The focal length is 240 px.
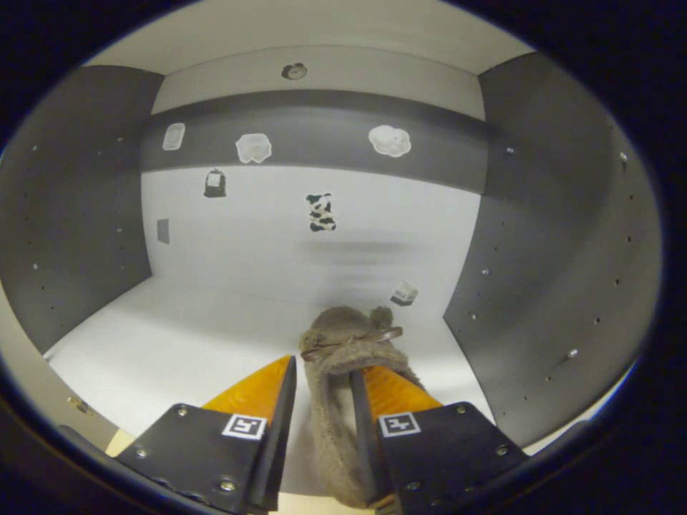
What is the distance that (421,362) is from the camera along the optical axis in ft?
0.724

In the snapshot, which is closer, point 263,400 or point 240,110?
point 263,400

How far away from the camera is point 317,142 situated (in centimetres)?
23.5

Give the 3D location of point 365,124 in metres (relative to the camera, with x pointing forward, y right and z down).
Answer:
(0.226, 0.029, -0.175)

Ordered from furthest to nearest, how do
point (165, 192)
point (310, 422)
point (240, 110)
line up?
1. point (165, 192)
2. point (240, 110)
3. point (310, 422)

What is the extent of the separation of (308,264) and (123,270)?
11.63 inches

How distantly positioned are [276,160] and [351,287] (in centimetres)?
20.4

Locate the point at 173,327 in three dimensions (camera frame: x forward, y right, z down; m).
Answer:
(0.207, -0.200, 0.095)

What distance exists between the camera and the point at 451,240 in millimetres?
275

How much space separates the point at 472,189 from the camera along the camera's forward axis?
0.250 meters

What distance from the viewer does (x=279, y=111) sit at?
0.218m

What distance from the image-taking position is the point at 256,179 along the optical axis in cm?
25.0

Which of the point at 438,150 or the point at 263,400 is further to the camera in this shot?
the point at 438,150

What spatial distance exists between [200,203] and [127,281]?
0.193 metres

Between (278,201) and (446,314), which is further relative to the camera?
(446,314)

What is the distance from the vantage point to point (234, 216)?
0.267 metres

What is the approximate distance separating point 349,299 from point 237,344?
0.159 metres

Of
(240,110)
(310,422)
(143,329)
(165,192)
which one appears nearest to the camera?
(310,422)

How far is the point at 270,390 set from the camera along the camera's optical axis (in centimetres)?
9.4

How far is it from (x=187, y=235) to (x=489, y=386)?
43.5cm

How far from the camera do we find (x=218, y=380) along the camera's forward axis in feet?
0.524

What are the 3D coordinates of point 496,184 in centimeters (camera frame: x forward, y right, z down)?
(21.8, 18.4, -9.9)

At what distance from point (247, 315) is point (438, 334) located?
253 mm
